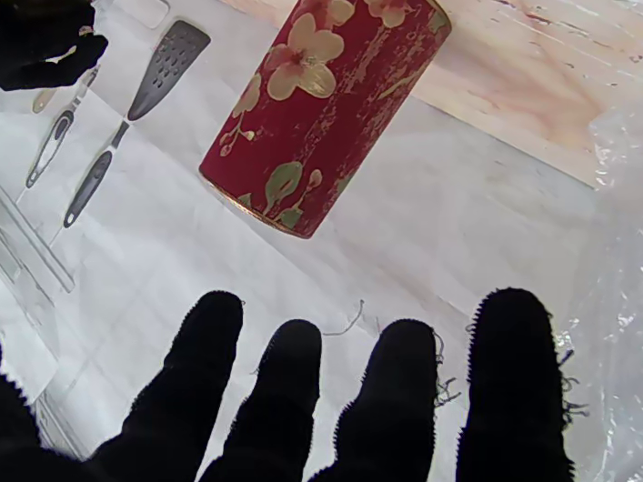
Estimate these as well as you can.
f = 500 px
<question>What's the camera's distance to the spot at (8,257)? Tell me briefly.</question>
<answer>28.7 inches from the camera.</answer>
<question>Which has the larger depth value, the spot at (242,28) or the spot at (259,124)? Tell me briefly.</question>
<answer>Looks like the spot at (242,28).</answer>
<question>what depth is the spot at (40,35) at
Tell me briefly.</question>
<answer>The camera is 14.0 inches from the spot at (40,35).</answer>
